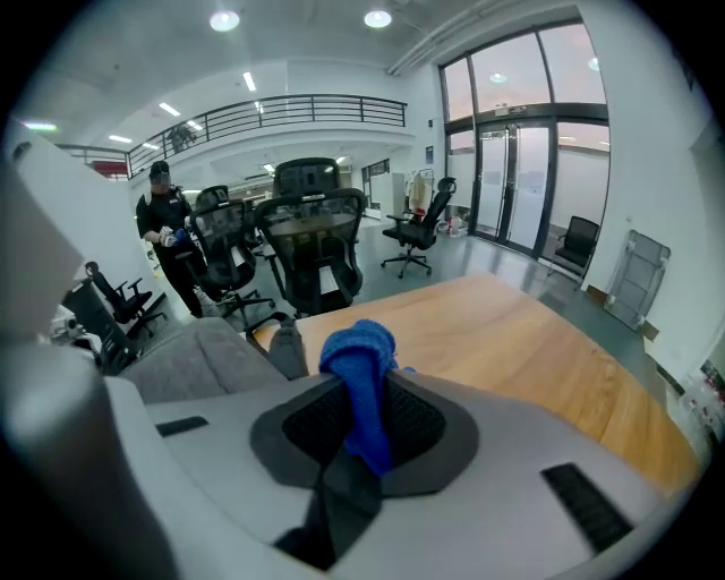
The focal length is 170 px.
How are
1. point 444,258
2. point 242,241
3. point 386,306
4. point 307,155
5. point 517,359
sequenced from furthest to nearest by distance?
point 307,155
point 444,258
point 242,241
point 386,306
point 517,359

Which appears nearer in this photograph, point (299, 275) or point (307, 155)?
point (299, 275)

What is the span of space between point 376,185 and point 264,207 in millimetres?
5405

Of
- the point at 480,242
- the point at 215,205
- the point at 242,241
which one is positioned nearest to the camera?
the point at 215,205

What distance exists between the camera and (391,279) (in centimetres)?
206.6

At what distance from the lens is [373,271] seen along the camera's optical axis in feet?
7.459

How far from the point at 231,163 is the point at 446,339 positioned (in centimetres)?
594.5

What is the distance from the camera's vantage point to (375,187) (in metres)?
5.202

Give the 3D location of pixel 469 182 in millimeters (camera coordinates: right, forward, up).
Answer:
(2485, 3293, 2391)

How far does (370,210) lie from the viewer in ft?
18.326

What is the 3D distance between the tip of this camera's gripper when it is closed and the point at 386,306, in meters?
0.284

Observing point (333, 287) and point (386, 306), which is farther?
point (333, 287)

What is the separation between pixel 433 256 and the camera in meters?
2.621

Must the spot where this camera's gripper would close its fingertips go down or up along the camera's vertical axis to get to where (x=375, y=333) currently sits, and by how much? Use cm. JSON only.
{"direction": "up", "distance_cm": 2.3}

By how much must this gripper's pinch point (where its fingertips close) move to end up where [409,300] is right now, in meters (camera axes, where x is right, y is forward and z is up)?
(0.116, 0.290, 0.015)

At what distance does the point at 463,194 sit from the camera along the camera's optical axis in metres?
3.549

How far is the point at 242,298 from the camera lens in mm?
1593

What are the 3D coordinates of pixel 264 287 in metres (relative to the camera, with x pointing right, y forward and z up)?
(-1.307, 2.074, -0.032)

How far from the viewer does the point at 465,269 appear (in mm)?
2212

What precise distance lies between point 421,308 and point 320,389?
32.7 cm

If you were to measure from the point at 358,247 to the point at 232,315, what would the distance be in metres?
2.281

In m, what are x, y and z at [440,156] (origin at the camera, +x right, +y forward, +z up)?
(1.939, 3.535, 3.246)

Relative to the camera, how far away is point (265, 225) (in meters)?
0.696

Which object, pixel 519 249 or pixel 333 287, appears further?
pixel 519 249

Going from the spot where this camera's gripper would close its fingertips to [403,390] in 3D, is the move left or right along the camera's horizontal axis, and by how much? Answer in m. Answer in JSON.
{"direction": "right", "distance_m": 0.027}

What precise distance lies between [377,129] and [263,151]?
9.976 ft

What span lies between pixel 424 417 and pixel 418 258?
2422mm
